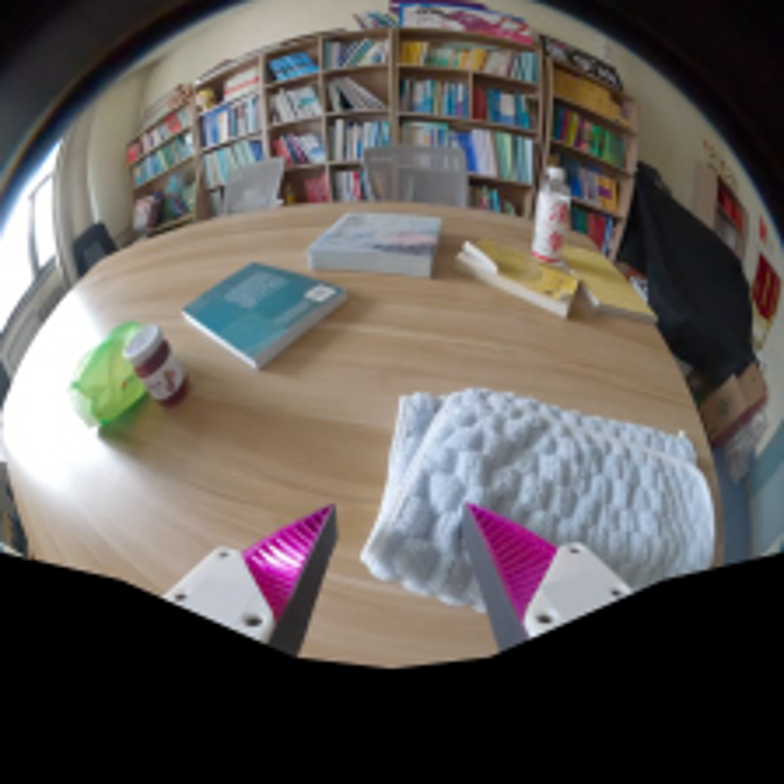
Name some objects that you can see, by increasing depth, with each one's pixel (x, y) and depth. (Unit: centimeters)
- light blue towel: [638, 498]; 18.9 cm
- brown jar: [148, 351]; 24.8 cm
- teal book: [253, 313]; 39.0 cm
- white red bottle: [551, 229]; 44.1 cm
- yellow book: [498, 264]; 46.7 cm
- thick white book: [358, 243]; 47.8 cm
- yellow book: [600, 278]; 48.6 cm
- grey chair: [397, 173]; 104.2 cm
- yellow book: [607, 187]; 113.6 cm
- grey chair: [253, 187]; 145.4 cm

